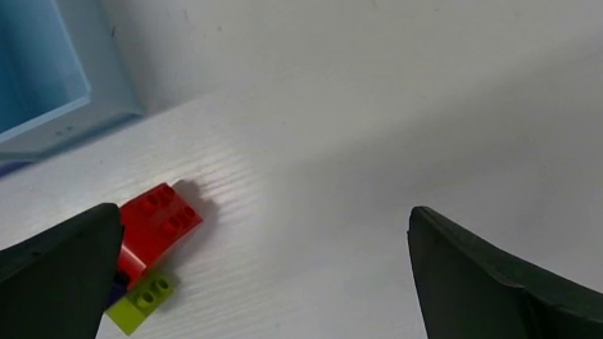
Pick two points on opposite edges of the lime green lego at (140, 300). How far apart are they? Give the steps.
Physical size ≈ 3.5 cm
Opposite edges: (117, 323), (164, 278)
Size in the image = sqrt((164 - 117)^2 + (323 - 278)^2) = 65 px
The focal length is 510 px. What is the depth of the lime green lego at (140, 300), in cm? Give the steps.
Distance = focal length * physical size / size in the image = 510 * 3.5 / 65 = 27.5 cm
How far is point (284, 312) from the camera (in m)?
0.30
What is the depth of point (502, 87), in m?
0.29
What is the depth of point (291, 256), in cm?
30.0
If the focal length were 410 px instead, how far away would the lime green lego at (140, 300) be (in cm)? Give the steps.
Distance = focal length * physical size / size in the image = 410 * 3.5 / 65 = 22.1 cm
